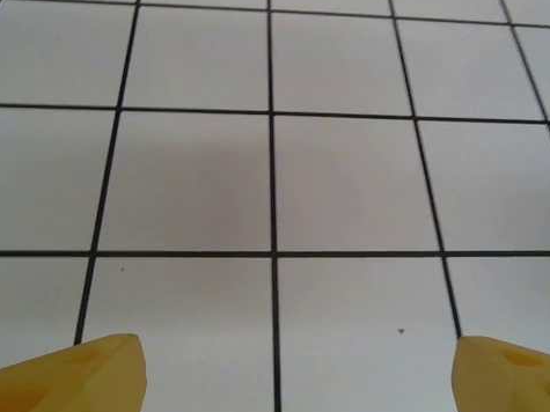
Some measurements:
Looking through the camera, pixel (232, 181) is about 28.1 centimeters away.
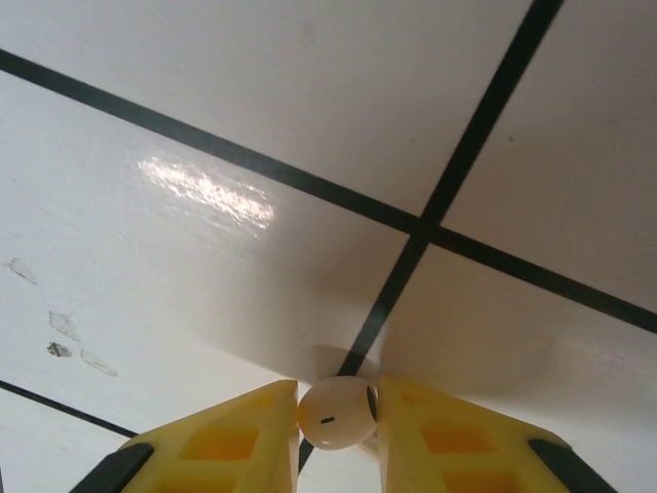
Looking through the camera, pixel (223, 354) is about 10.1 centimeters away.
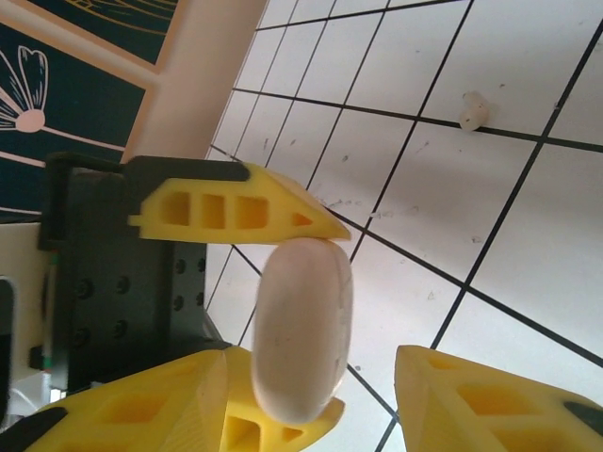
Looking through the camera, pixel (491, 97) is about 25.3 centimeters away.
